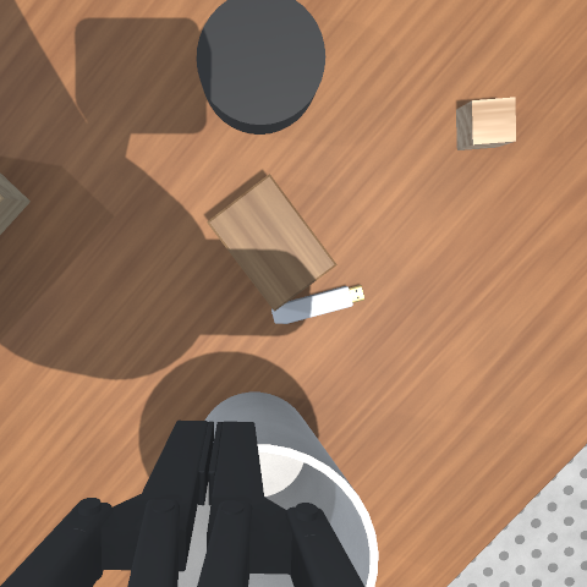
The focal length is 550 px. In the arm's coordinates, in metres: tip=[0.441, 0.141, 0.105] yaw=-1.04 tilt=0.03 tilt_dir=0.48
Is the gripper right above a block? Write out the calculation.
Block: at (272, 242)
Spot straight below the gripper: (231, 345)
Gap right in the image ≈ 0.020 m
Gap up in the image ≈ 0.056 m
Image right, in the arm's axes = (cos(yaw), sin(yaw)) = (cos(-1.04), sin(-1.04)) = (0.506, -0.862)
Image up, in the arm's axes = (-sin(yaw), cos(yaw)) = (0.862, 0.506)
Move = gap right · image right + gap up · image up = 0.020 · (0.506, -0.862) + 0.056 · (0.862, 0.506) = (0.058, 0.011) m
Target = tip + move = (0.441, 0.141) + (0.058, 0.011) = (0.499, 0.152) m
Length of the move = √(0.058² + 0.011²) = 0.059 m
Lined up (within 0.02 m)? 0.059 ≥ 0.02, so no
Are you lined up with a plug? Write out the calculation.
Plug: at (318, 305)
Spot straight below the gripper: (231, 345)
Gap right in the image ≈ 0.046 m
Gap up in the image ≈ 0.023 m
Image right, in the arm's axes = (cos(yaw), sin(yaw)) = (cos(-1.04), sin(-1.04)) = (0.506, -0.862)
Image up, in the arm's axes = (-sin(yaw), cos(yaw)) = (0.862, 0.506)
Move = gap right · image right + gap up · image up = 0.046 · (0.506, -0.862) + 0.023 · (0.862, 0.506) = (0.043, -0.028) m
Target = tip + move = (0.441, 0.141) + (0.043, -0.028) = (0.484, 0.113) m
Length of the move = √(0.043² + (-0.028)²) = 0.051 m
Lined up (within 0.02 m)? 0.051 ≥ 0.02, so no
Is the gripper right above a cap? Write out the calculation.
Cap: at (261, 62)
Spot straight below the gripper: (231, 345)
Gap right in the image ≈ 0.014 m
Gap up in the image ≈ 0.137 m
Image right, in the arm's axes = (cos(yaw), sin(yaw)) = (cos(-1.04), sin(-1.04)) = (0.506, -0.862)
Image up, in the arm's axes = (-sin(yaw), cos(yaw)) = (0.862, 0.506)
Move = gap right · image right + gap up · image up = 0.014 · (0.506, -0.862) + 0.137 · (0.862, 0.506) = (0.125, 0.057) m
Target = tip + move = (0.441, 0.141) + (0.125, 0.057) = (0.566, 0.198) m
Length of the move = √(0.125² + 0.057²) = 0.137 m
Lined up (within 0.02 m)? 0.137 ≥ 0.02, so no
